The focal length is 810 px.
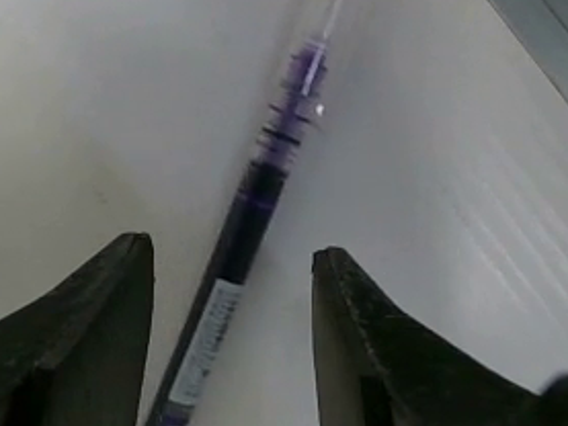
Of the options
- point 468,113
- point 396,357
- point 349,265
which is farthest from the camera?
point 468,113

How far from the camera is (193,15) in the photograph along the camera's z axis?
18.2 cm

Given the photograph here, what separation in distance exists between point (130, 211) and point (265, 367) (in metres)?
0.048

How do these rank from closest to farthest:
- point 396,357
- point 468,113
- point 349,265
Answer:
point 396,357, point 349,265, point 468,113

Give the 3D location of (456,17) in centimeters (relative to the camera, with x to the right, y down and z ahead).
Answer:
(3.8, -4.4, 17.8)

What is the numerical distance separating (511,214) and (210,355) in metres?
0.074

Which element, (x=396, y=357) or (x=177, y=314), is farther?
(x=177, y=314)

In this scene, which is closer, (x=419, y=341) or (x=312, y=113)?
(x=419, y=341)

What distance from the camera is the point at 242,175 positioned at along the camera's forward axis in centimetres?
18.4

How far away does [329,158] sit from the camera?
18.3cm

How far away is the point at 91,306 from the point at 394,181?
0.092m

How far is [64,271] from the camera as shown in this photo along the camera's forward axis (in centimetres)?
18.9

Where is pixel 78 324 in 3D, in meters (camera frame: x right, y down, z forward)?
(-0.026, 0.014, 0.101)

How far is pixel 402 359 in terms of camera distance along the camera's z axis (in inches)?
3.58

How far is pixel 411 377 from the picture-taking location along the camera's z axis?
8.5 centimetres

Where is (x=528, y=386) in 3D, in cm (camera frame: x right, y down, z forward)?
(5.4, 3.9, 18.3)

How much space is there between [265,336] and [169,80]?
0.206 feet

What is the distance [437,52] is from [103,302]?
4.04 inches

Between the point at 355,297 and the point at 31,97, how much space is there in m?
0.108

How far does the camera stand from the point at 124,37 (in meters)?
0.184

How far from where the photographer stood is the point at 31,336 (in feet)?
0.314

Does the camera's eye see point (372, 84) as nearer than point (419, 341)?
No

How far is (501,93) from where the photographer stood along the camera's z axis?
0.179 metres
